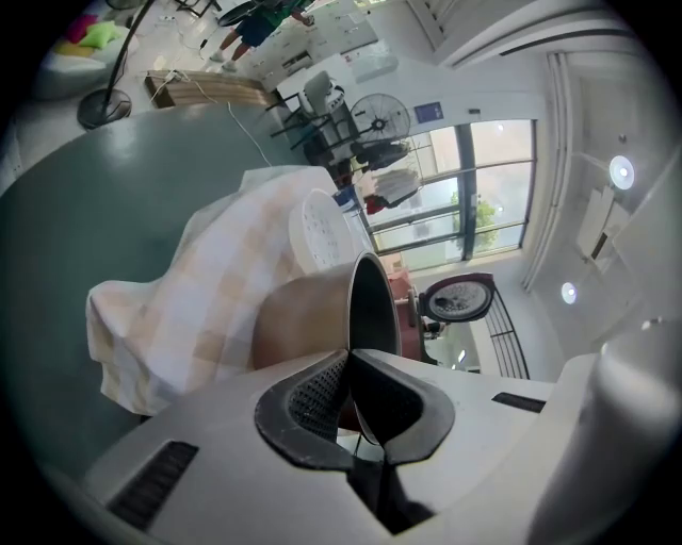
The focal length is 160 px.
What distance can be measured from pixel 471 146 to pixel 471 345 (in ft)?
16.14

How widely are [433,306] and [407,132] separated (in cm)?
290.6

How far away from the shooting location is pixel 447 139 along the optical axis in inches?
84.41

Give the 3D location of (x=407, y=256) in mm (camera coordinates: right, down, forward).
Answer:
(1679, -434, 4289)

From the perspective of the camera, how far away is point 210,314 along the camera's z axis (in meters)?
0.14

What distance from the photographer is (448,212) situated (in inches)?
125.80

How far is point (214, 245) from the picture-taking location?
0.16 metres

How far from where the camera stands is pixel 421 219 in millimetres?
3463

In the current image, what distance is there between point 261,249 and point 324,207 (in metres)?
0.21

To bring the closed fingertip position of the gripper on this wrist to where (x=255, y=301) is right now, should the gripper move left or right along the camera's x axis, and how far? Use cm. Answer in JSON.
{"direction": "left", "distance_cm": 12.8}

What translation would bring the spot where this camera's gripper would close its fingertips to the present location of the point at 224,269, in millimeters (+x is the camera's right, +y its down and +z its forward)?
(-151, -56, 53)

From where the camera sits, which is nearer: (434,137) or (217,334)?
(217,334)

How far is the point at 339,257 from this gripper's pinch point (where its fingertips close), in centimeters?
34.5

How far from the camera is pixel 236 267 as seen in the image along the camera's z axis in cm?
17.8

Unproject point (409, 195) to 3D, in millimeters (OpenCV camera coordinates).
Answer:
(1126, -1368, 2627)

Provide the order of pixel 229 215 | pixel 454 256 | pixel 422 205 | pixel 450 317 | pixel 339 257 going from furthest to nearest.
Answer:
pixel 454 256 > pixel 422 205 > pixel 450 317 > pixel 339 257 > pixel 229 215

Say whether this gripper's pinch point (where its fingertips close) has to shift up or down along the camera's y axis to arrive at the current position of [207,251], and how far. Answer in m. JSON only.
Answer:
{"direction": "up", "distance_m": 0.076}

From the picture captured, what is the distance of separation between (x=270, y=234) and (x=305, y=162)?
2098 millimetres

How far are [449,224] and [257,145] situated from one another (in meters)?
3.96

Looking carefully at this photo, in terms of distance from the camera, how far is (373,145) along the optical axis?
2257mm

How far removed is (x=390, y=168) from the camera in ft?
8.75

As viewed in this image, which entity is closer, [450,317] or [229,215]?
[229,215]

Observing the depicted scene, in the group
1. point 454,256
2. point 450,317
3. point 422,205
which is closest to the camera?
point 450,317

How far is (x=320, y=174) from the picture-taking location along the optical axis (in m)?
0.43

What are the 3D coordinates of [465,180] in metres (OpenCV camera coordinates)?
(2.411, -1.865, 2.598)

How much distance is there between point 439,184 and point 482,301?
10.827 ft

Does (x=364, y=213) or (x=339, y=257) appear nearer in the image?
(x=339, y=257)
